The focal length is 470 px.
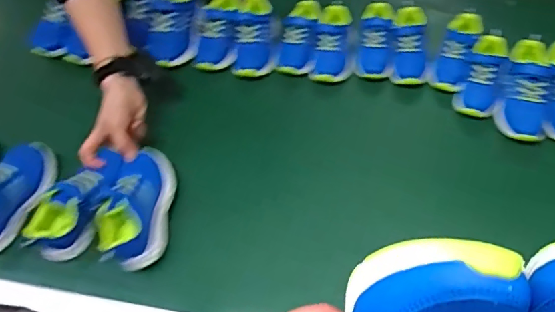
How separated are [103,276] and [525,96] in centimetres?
76.7

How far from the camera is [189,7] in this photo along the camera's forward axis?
1027mm

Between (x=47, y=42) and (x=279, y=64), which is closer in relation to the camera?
(x=279, y=64)

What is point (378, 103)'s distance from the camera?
0.870 meters

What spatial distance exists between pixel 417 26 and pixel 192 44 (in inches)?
17.29

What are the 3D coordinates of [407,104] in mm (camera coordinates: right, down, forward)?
(243, -95, 849)

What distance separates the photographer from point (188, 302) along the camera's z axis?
854 mm

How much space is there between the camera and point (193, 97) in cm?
90.2

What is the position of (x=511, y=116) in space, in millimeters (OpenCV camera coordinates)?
(406, -70, 764)

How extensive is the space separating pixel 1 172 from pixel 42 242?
0.157 m

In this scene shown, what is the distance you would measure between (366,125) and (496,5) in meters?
0.391

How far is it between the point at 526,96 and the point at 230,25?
1.837ft

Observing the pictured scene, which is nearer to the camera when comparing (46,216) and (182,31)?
(46,216)

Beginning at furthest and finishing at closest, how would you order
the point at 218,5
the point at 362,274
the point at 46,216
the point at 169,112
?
the point at 218,5 > the point at 169,112 > the point at 46,216 > the point at 362,274

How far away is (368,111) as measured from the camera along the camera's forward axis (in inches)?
34.18

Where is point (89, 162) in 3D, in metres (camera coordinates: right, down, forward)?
(-0.290, 0.013, 0.830)

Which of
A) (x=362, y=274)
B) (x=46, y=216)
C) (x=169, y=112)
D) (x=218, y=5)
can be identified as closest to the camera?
(x=362, y=274)

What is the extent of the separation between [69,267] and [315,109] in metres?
0.484

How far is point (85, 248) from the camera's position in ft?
2.654

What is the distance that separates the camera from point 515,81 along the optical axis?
75.9 centimetres

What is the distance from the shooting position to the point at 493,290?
17.1 centimetres

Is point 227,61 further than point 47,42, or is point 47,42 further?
point 47,42

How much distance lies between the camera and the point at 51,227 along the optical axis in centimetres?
80.4
